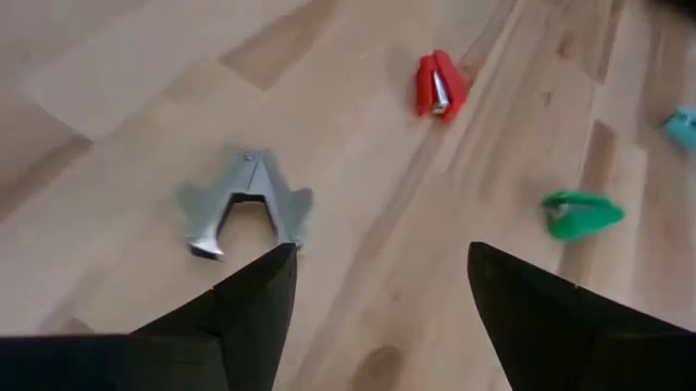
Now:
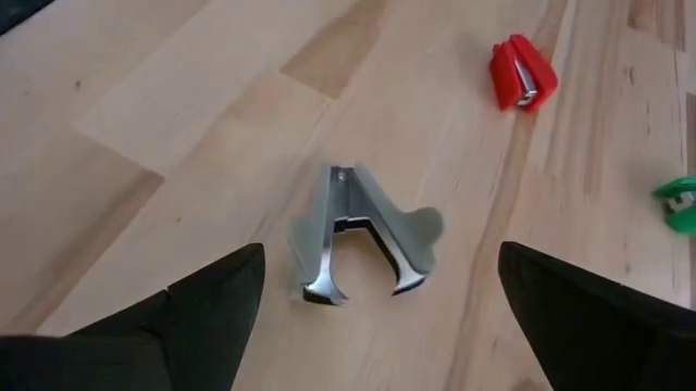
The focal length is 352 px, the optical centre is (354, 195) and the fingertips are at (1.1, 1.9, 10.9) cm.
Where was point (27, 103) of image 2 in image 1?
out of view
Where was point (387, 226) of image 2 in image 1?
[275, 201]
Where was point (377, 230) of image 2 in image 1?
[268, 205]
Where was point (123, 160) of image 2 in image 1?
[58, 123]
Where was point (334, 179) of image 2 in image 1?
[241, 159]
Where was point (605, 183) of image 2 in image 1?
[499, 190]
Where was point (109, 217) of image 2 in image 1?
[37, 172]
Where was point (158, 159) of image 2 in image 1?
[92, 126]
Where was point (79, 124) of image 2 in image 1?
[22, 87]
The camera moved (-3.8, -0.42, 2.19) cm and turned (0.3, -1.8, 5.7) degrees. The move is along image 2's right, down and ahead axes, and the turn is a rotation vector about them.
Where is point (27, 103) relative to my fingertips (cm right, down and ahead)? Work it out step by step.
Match in image 1: out of view, so can't triangulate
Estimated depth ~ 13.6 cm
Right of the camera ~ -12.8 cm
Down from the camera ~ -3.6 cm
Offset = (right, down, depth) - fingertips = (-12.8, -3.6, 13.6) - (1.1, 1.9, 10.9) = (-13.9, -5.5, 2.7) cm
If I closed now, would that point be between the fingertips? no
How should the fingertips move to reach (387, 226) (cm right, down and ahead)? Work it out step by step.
Match in image 1: (275, 201)
Lens distortion: small
Corrected for the turn = (275, 201) rotated by (-0.3, 1.8, -5.7) degrees = (288, 210)
Parallax in x = 288 - 387 = -99 px
Pixels from centre = 288 - 354 = -66 px
Depth = (focal length * move right - pixels from centre * move ahead) / parallax = (352 * (-3.8) - (-66) * 2.19) / (-99) = (-1337.6 - (-144.54)) / (-99) = -1193.06 / (-99) = 12.1 cm
Right of the camera = (x - centre x) * depth / focal length = (387 - 354) * 12.1 / 352 = 1.1 cm
Down from the camera = (y - centre y) * depth / focal length = (226 - 195) * 12.1 / 352 = 1.1 cm
Offset = (right, down, depth) - fingertips = (1.1, 1.1, 12.1) - (1.1, 1.9, 10.9) = (0.0, -0.8, 1.2) cm
If I closed now, would that point be between the fingertips? maybe
